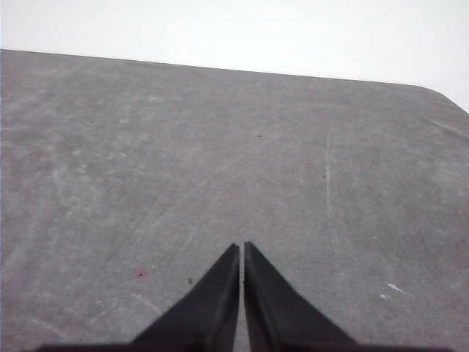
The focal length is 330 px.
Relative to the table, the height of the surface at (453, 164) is 0 inches.
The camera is 8 inches above the table.
